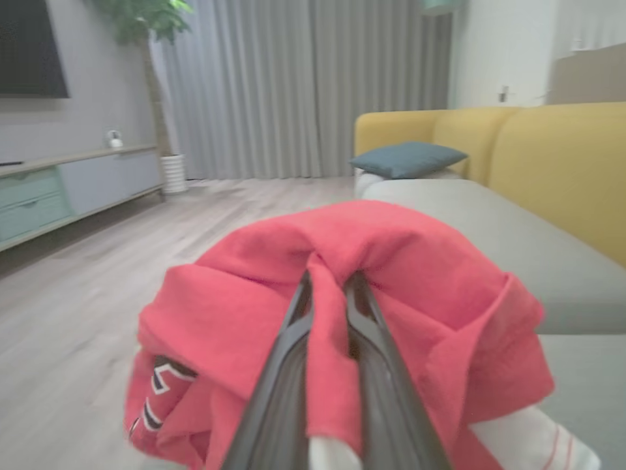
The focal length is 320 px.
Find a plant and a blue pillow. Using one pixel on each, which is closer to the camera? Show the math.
Plant: at (141, 18), depth ≈ 259.4 cm
Blue pillow: at (407, 160), depth ≈ 163.5 cm
Compare the depths: 163.5 < 259.4
Closer: blue pillow
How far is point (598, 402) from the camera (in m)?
0.317
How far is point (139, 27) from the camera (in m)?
2.673
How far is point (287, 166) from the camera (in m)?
3.740
